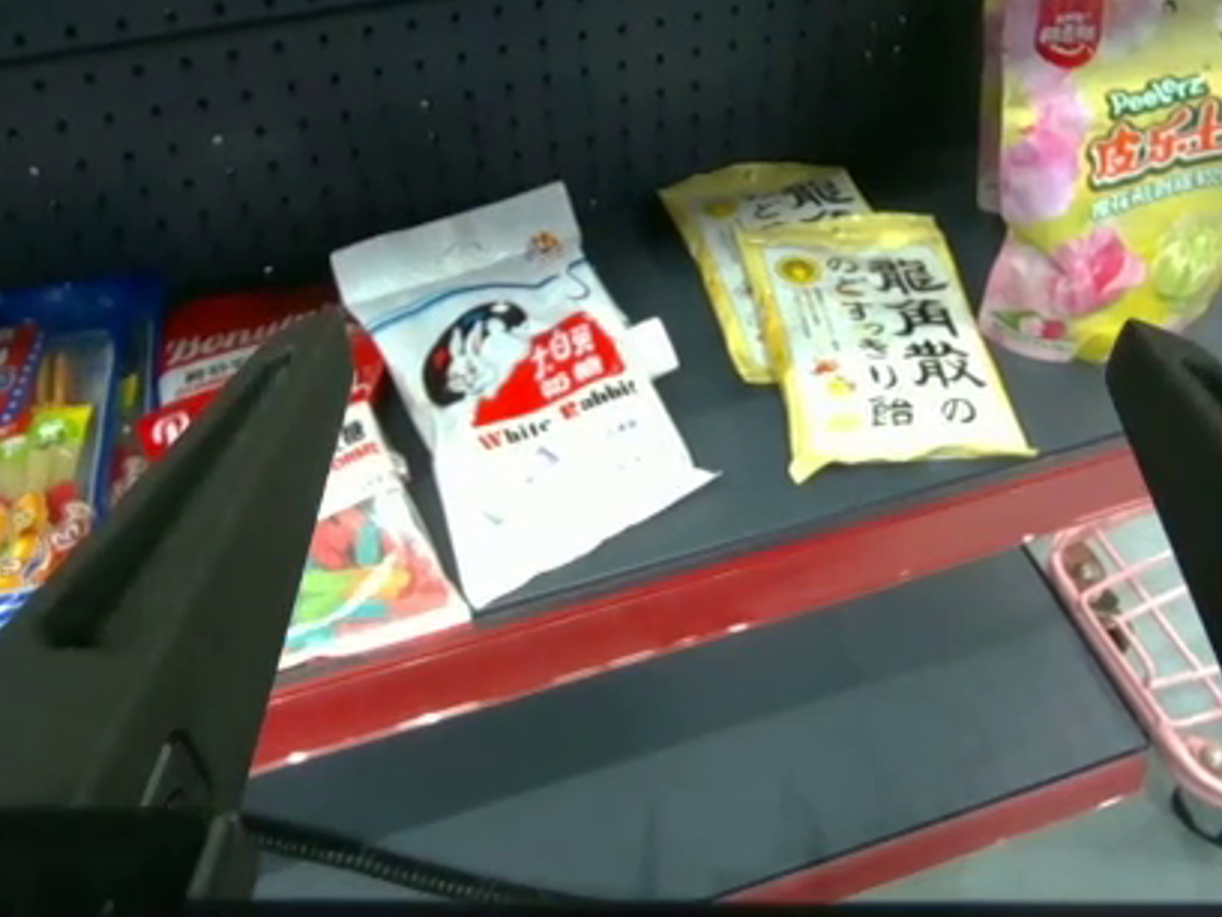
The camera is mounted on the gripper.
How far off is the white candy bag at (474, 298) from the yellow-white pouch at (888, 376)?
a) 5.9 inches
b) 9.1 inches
b)
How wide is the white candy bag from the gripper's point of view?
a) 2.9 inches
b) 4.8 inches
b)
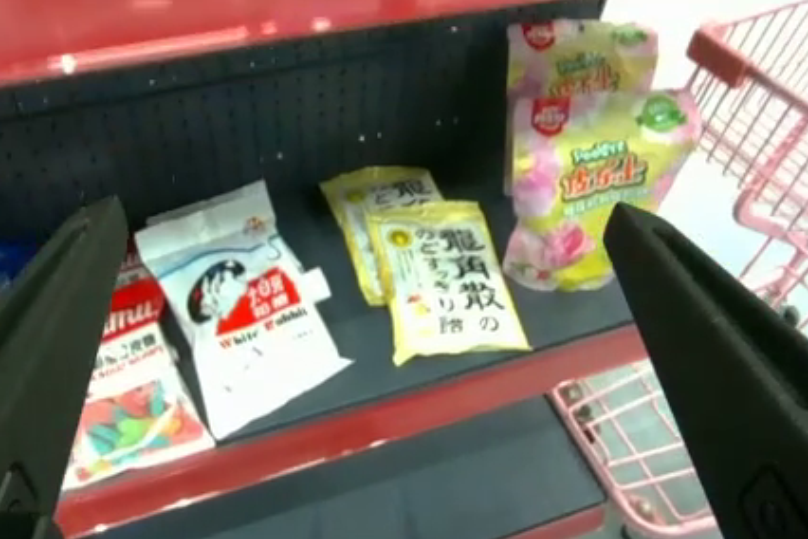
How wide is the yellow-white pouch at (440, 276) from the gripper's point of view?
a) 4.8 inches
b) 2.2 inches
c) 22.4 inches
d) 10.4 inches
a)
